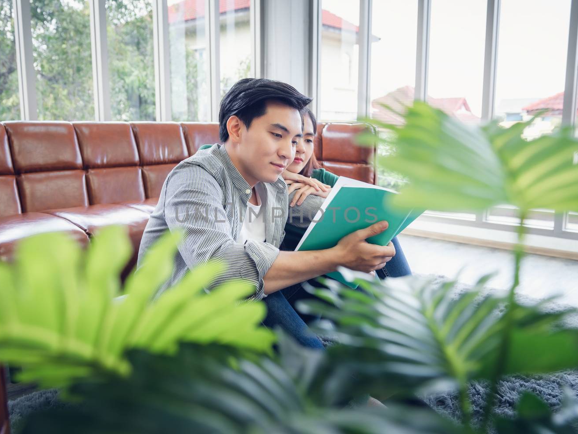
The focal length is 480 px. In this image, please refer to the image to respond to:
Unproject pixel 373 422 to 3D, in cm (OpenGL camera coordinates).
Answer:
(5, -12, -28)

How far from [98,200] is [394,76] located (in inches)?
118

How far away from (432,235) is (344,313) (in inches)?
155

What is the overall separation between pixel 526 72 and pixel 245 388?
4.11 metres

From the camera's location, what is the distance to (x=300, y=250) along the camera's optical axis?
4.33 feet

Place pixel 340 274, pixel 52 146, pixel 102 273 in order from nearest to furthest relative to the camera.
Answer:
pixel 102 273, pixel 340 274, pixel 52 146

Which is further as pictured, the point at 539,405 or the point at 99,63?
the point at 99,63

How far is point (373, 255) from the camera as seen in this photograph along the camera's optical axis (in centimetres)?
128

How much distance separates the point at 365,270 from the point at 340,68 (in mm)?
3983

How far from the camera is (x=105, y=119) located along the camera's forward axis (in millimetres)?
3849

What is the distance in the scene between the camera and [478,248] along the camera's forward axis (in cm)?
377

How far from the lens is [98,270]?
0.31 m

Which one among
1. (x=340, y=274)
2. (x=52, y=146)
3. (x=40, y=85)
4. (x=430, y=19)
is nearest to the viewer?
(x=340, y=274)

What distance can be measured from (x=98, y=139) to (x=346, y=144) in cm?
162

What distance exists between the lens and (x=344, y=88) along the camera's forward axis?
16.2 ft

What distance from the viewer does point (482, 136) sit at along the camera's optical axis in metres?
0.39

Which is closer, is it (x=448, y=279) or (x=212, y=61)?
(x=448, y=279)

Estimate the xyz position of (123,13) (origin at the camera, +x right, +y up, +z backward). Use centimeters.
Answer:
(-138, 169, -395)

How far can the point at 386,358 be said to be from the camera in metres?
0.39

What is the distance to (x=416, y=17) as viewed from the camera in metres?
4.29

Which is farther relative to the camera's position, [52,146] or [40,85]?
[40,85]

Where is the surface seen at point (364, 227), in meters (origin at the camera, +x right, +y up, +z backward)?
(0.20, -0.03, -1.27)

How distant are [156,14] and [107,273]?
14.4ft
